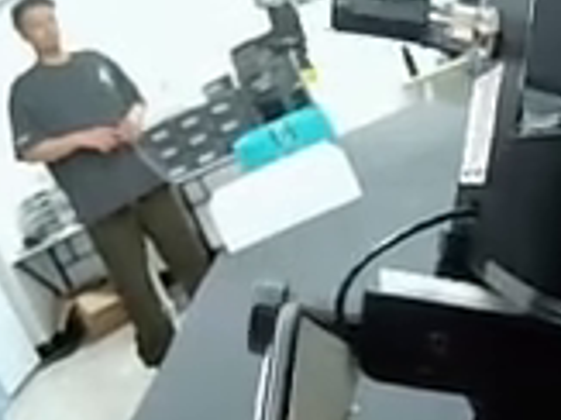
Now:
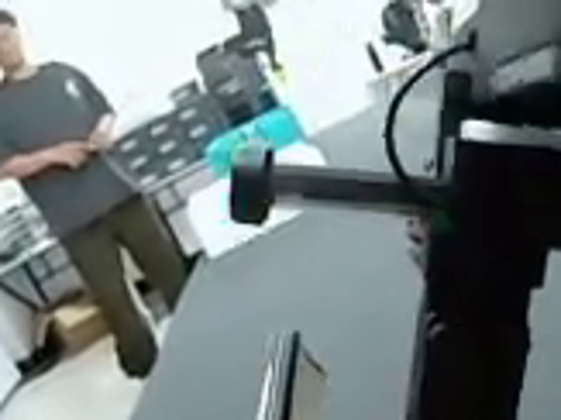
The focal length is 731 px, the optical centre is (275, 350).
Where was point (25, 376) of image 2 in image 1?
[45, 360]
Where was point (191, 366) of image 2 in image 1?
[197, 365]
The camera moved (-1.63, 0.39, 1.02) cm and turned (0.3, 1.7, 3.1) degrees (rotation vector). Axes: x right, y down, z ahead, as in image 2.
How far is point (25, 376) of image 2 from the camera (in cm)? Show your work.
In image 1: (45, 360)
Lens distortion: too large to triangulate
Depth by eye ≈ 540.7 cm
